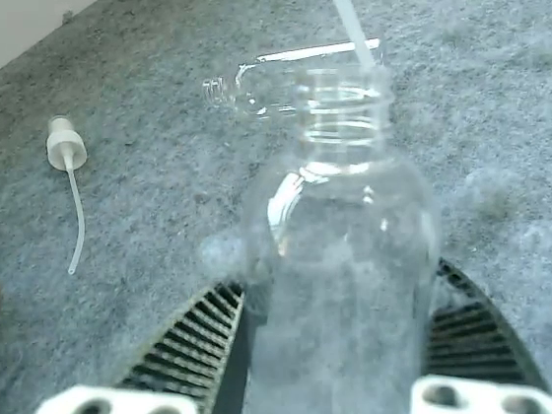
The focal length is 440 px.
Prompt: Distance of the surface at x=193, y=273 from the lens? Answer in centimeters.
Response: ~22.6 centimeters

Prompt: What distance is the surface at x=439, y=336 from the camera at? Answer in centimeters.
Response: ~9.5 centimeters

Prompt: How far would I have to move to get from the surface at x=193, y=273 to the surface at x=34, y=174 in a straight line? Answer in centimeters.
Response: ~15.7 centimeters

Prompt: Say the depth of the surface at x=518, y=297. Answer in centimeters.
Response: ~17.7 centimeters

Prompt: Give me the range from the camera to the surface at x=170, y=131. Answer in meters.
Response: ~0.297 meters

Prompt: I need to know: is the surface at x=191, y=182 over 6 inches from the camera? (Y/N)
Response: Y

